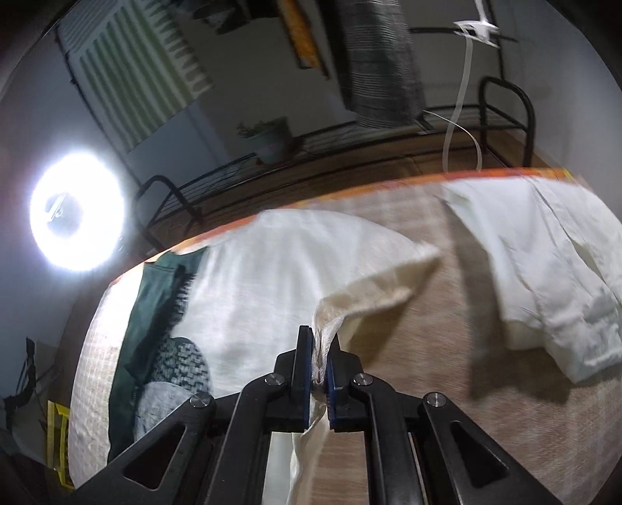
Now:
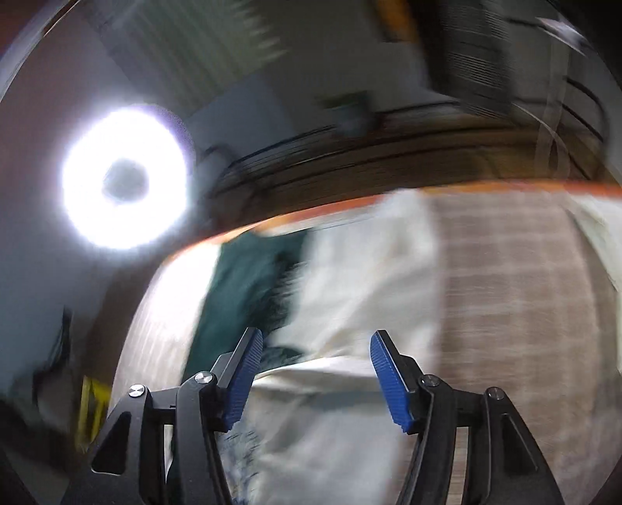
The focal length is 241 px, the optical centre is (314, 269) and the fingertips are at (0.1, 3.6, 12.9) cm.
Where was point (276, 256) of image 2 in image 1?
[176, 270]
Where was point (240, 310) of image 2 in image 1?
[152, 316]
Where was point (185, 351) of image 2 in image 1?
[116, 359]
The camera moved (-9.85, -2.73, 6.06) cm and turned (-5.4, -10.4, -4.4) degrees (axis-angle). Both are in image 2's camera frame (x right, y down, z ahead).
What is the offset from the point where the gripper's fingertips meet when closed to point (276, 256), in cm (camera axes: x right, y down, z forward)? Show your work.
In image 1: (176, 270)
Lens distortion: too large to triangulate
Depth by eye ≈ 30.7 cm
Right of the camera ≈ -5.0 cm
Down from the camera ≈ -1.7 cm
From the fingertips = (right, down, depth) − fingertips = (-5.0, -1.7, 30.7) − (0.1, 3.6, 12.9) = (-5.1, -5.3, 17.8) cm
Would the fingertips close on that exact spot? no
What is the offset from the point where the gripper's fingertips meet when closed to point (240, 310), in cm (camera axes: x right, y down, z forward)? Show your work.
In image 1: (152, 316)
Lens distortion: too large to triangulate
Depth by eye ≈ 27.9 cm
Right of the camera ≈ -9.0 cm
Down from the camera ≈ 5.0 cm
From the fingertips = (right, down, depth) − fingertips = (-9.0, 5.0, 27.9) − (0.1, 3.6, 12.9) = (-9.1, 1.4, 15.0) cm
Would the fingertips close on that exact spot? no
